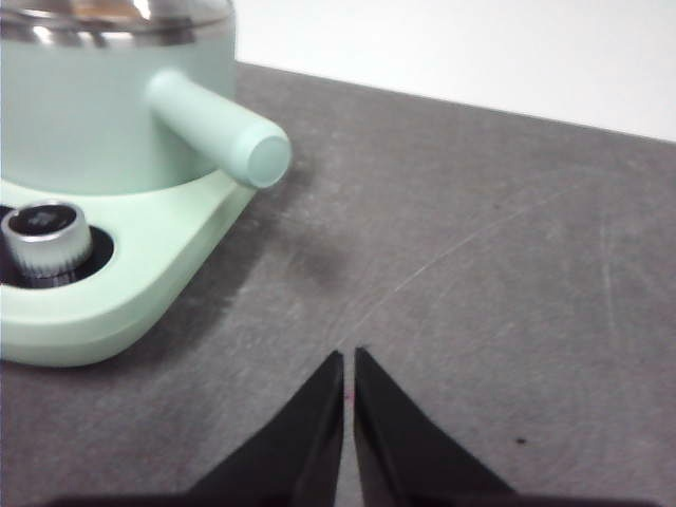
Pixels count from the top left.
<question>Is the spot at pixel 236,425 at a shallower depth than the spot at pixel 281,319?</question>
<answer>yes</answer>
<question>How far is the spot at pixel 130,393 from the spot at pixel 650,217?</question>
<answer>470 millimetres</answer>
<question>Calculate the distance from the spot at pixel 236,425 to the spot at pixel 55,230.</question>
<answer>118 millimetres</answer>
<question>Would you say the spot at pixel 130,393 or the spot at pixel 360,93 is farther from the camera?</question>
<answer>the spot at pixel 360,93</answer>
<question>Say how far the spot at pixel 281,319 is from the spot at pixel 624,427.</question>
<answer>197 millimetres</answer>
